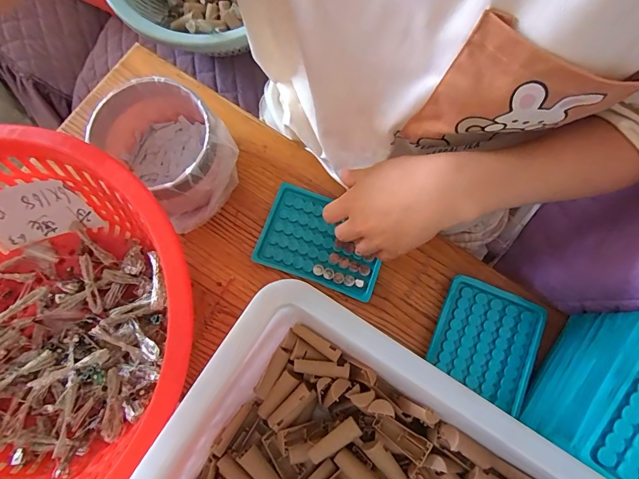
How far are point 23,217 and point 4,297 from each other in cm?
8.5

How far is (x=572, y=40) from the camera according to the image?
0.176 metres

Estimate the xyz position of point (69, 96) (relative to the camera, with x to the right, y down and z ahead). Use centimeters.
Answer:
(-43.5, -24.9, 64.5)

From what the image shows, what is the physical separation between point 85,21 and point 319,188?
0.520 meters

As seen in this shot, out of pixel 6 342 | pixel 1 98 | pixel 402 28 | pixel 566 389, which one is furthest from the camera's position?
pixel 1 98

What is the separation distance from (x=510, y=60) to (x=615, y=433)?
0.865ft

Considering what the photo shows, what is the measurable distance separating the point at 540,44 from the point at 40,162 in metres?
0.382

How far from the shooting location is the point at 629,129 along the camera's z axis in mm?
271

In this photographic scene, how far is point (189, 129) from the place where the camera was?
16.12 inches

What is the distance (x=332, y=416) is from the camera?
1.161ft

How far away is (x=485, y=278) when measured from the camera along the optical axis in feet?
1.308

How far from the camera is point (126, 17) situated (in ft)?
1.565

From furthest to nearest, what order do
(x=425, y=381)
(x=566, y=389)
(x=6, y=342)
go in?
(x=6, y=342)
(x=566, y=389)
(x=425, y=381)

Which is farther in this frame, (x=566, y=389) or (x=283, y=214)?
(x=283, y=214)

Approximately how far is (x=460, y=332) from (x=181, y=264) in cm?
27.4

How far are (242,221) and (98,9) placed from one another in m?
0.512

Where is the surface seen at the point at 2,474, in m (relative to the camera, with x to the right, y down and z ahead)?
(-0.282, 0.209, 0.327)

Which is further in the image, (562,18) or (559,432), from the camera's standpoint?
(559,432)

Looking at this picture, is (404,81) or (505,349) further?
(505,349)

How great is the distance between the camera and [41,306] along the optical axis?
0.369 metres

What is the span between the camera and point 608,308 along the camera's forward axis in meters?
0.340

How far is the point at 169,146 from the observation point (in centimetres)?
41.1

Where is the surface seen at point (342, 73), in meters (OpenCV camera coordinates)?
(0.017, -0.122, 0.273)
